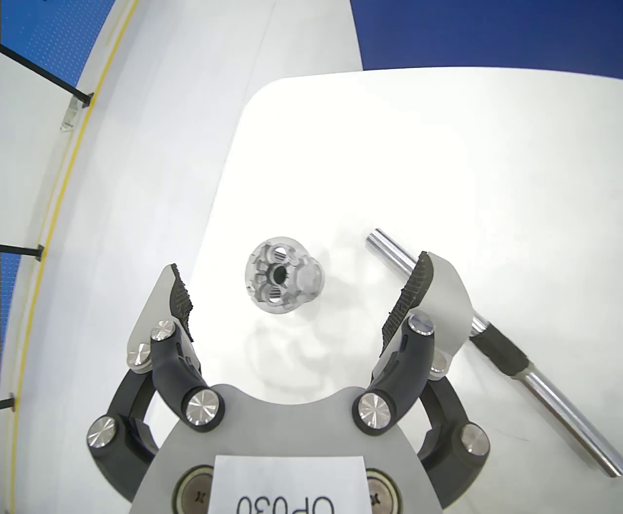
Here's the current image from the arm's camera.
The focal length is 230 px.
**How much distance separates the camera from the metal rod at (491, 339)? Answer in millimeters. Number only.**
137

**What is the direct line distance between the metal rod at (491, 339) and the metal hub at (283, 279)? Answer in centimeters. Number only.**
14.2

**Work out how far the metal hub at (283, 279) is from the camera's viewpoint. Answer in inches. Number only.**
6.8

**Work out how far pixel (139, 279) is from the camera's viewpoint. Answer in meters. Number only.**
1.291

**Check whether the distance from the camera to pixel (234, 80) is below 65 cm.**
nope

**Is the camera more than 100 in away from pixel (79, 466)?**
nope

